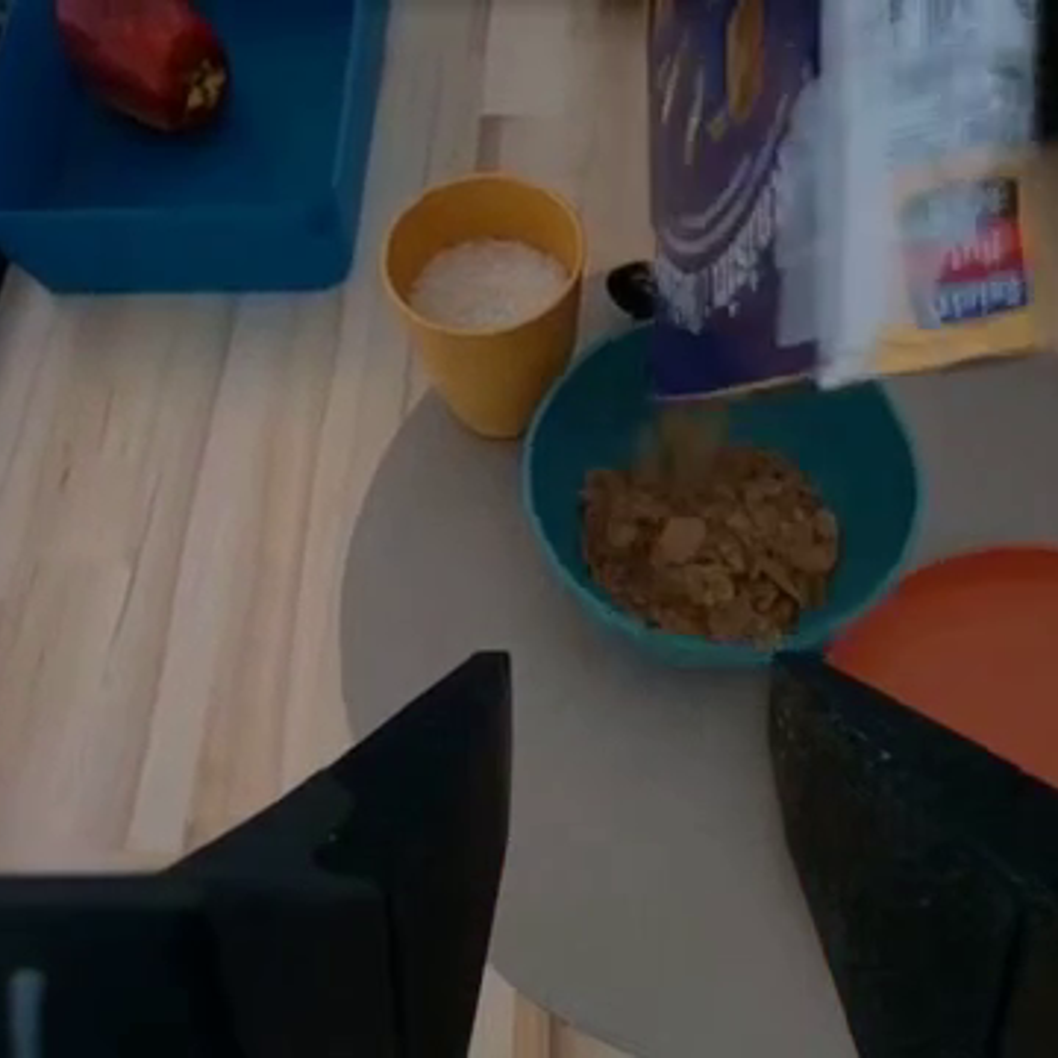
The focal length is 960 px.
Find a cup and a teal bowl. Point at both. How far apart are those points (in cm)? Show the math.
Cup: pixel (495, 368), depth ≈ 38.0 cm
Teal bowl: pixel (830, 427), depth ≈ 39.4 cm
Gap in the image plane ≈ 13.9 cm
Depth gap = 39.4 - 38.0 = 1.4 cm
Straight-line distance = sqrt(gap in the image plane^2 + depth gap^2) = sqrt(13.9^2 + 1.4^2) = 14.0 cm
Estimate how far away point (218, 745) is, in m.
0.40
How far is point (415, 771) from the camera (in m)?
0.07
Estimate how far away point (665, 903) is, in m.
0.37
